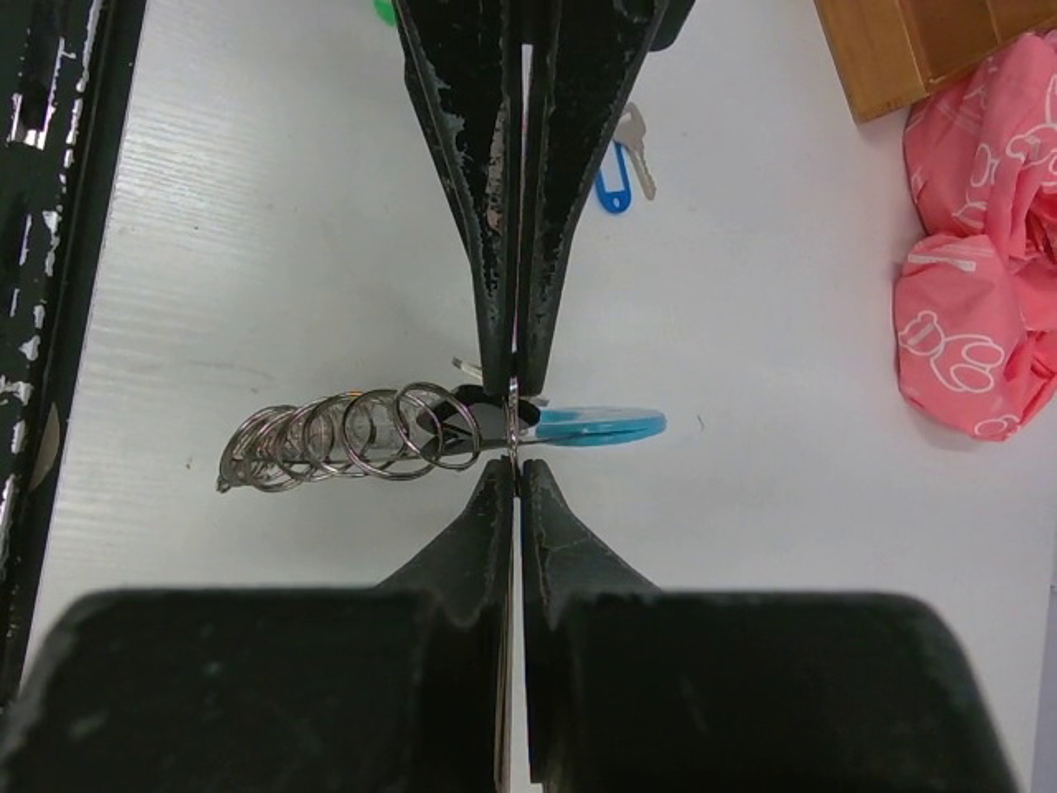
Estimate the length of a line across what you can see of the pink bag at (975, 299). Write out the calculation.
True size: about 23.2 cm
Endpoints: (975, 75), (975, 436)
Size in pixels = 436 - 75 = 361 px
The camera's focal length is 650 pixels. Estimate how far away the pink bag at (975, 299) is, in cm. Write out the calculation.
Depth = focal length * true size / size in pixels = 650 * 23.2 / 361 = 41.8 cm
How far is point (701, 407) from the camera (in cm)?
37.6
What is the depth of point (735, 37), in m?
0.385
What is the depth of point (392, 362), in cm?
29.9
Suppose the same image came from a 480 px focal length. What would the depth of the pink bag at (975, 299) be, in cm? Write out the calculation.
Depth = focal length * true size / size in pixels = 480 * 23.2 / 361 = 30.8 cm
